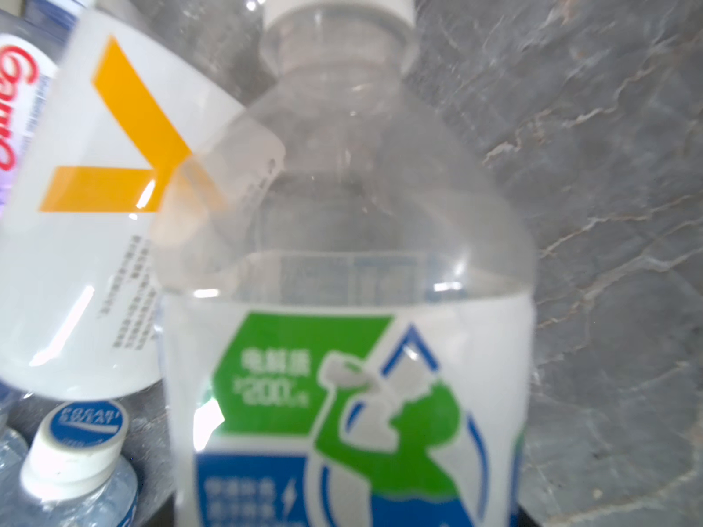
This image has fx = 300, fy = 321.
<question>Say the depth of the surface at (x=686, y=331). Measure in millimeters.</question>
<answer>112 mm</answer>
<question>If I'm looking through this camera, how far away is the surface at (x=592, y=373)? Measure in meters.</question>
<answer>0.12 m</answer>
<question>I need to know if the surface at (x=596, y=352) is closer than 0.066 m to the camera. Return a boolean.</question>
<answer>false</answer>
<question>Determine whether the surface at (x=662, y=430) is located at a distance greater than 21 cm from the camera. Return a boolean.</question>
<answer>false</answer>
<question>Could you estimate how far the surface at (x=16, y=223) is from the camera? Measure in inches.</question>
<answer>3 in</answer>
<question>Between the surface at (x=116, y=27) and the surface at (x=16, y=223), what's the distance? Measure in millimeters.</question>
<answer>56 mm</answer>
